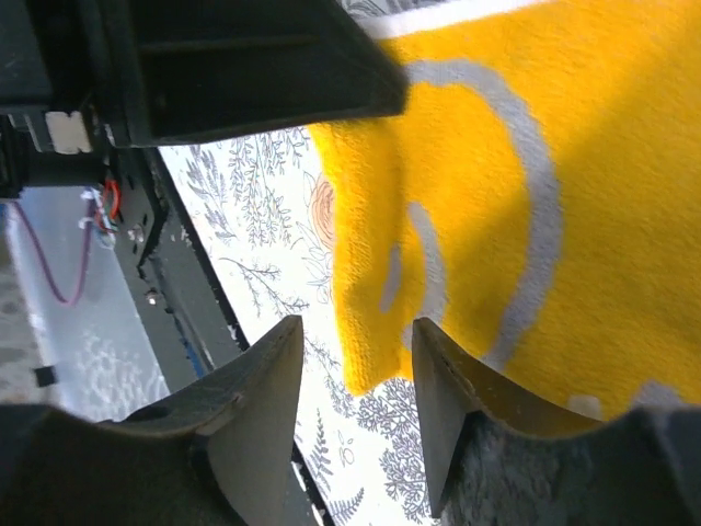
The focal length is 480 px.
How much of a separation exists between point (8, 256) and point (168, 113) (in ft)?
8.03

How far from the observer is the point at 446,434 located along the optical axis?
0.09 m

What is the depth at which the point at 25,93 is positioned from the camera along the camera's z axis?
0.10 m

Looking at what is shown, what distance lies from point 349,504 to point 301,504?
43mm

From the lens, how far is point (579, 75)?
0.12 m

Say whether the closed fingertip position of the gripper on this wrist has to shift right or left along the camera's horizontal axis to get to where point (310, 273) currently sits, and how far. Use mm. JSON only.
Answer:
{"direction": "left", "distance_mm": 21}

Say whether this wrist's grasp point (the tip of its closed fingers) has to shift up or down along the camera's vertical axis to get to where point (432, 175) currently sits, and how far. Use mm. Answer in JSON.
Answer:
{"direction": "up", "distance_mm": 47}

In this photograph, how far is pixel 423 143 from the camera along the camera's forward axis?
0.15m

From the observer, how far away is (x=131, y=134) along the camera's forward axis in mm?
118

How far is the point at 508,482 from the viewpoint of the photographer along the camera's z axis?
2.06 inches

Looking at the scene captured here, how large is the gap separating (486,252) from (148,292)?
29.3 centimetres

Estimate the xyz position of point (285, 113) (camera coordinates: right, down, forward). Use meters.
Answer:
(-0.019, -0.044, 0.140)

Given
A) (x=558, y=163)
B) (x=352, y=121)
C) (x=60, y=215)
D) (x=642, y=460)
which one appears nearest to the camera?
(x=642, y=460)

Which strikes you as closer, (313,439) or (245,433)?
(245,433)

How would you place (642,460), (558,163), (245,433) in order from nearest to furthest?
(642,460), (245,433), (558,163)

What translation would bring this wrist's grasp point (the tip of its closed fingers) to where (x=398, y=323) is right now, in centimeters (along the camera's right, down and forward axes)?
(1.5, 0.3, 2.1)

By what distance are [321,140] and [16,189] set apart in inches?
10.96

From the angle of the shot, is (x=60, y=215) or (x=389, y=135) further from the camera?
(x=60, y=215)

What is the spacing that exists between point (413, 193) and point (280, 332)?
0.220 ft

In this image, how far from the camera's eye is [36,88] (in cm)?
9.8

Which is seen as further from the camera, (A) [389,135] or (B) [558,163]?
(A) [389,135]

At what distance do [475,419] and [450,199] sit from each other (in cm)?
9.0

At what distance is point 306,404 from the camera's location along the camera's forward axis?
0.25 meters

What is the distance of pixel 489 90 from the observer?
0.13 m

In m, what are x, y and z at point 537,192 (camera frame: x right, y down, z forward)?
(0.050, -0.019, 0.127)

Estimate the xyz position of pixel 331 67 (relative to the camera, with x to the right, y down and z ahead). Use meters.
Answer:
(-0.005, -0.057, 0.139)

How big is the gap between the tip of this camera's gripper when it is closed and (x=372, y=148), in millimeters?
58
